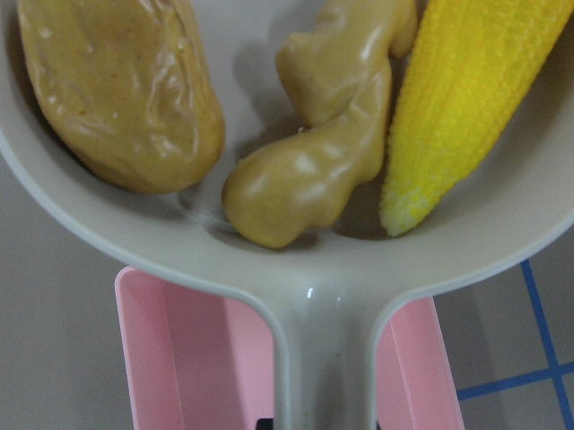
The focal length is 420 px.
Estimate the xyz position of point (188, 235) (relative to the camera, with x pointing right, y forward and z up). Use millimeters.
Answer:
(-35, 147, -6)

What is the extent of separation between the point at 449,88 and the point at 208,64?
9.6 cm

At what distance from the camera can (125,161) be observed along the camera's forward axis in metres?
0.137

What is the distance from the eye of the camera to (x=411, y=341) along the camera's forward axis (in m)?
0.382

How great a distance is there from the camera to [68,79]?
0.428ft

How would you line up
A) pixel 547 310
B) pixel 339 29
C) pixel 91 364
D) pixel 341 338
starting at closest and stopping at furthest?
pixel 341 338
pixel 339 29
pixel 91 364
pixel 547 310

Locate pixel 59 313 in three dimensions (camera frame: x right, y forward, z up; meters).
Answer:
(-0.227, 0.414, -0.095)

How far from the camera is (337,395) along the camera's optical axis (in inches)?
4.73

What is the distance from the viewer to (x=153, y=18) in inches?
5.00

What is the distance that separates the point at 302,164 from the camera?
5.78 inches

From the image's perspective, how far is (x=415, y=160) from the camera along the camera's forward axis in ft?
0.502

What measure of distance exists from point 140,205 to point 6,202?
0.366m

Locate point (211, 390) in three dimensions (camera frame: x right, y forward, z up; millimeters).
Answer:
(-74, 404, -167)

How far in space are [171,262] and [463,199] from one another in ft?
0.365

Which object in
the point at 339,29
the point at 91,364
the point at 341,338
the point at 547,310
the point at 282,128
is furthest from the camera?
the point at 547,310

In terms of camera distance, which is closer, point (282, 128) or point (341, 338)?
point (341, 338)

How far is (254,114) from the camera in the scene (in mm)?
177

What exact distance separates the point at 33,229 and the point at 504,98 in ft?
1.446

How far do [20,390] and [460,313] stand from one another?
0.445 metres

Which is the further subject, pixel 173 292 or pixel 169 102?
pixel 173 292

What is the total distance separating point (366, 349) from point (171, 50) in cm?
10.8

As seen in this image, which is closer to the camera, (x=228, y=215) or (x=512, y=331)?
(x=228, y=215)

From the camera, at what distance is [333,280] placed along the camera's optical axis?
134 millimetres
